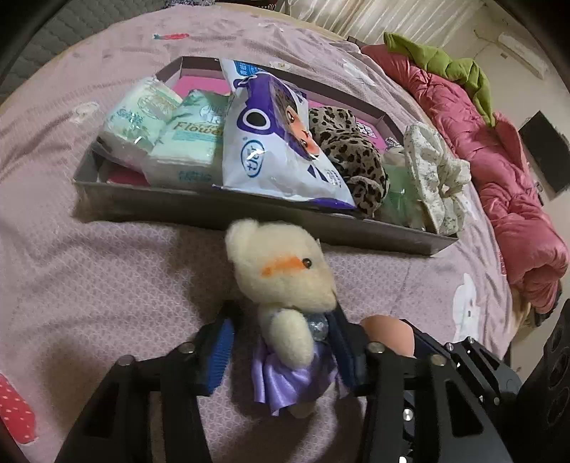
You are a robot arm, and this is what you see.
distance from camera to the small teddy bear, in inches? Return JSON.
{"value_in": 3.4}

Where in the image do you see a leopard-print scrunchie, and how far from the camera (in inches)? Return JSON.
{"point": [352, 150], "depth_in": 4.7}

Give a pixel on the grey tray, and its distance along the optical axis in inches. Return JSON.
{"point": [199, 208], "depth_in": 4.0}

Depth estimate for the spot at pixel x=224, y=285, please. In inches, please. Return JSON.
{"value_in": 4.5}

